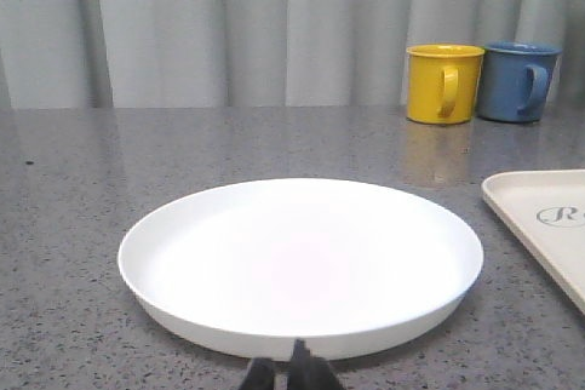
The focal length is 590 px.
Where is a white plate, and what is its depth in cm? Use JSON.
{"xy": [300, 261], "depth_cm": 32.8}
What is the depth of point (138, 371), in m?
0.24
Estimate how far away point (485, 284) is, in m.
0.30
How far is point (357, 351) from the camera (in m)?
0.24
